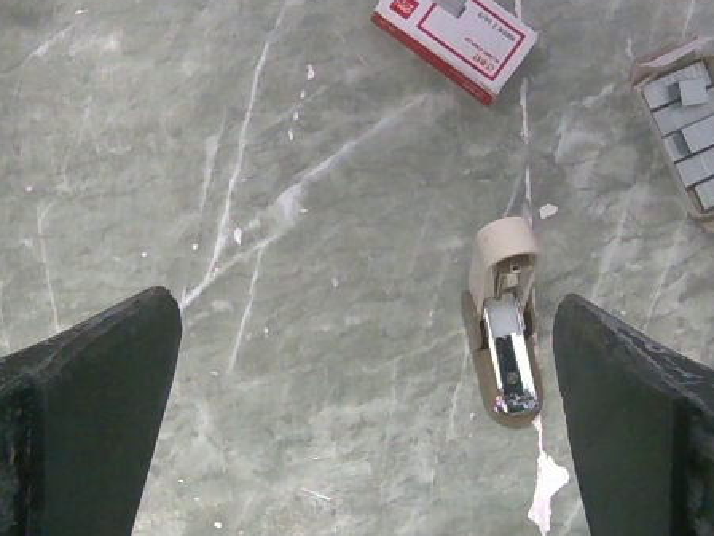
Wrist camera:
Is the gripper to the left of the red-and-white box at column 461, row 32 in the image? -> yes
Distance the end effector must still advance to draw level with the red-and-white box (inches)? Tell me briefly. -> That'd be 7.2 inches.
